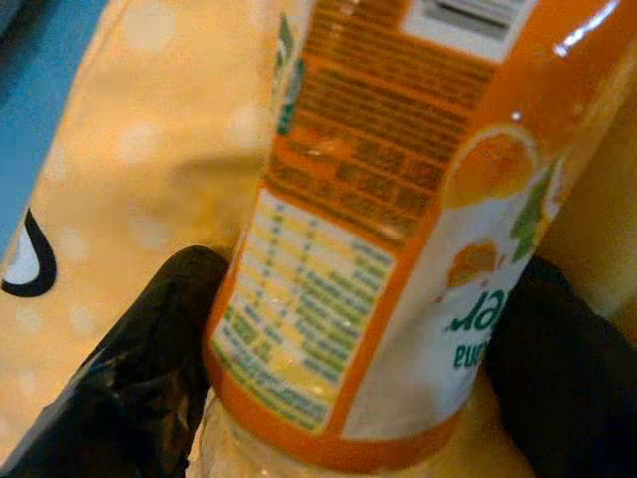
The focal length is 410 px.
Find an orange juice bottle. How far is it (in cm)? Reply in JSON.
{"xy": [441, 121], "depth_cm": 5.3}
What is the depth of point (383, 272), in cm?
5.7
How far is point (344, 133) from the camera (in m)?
0.06
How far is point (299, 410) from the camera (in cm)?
6.1
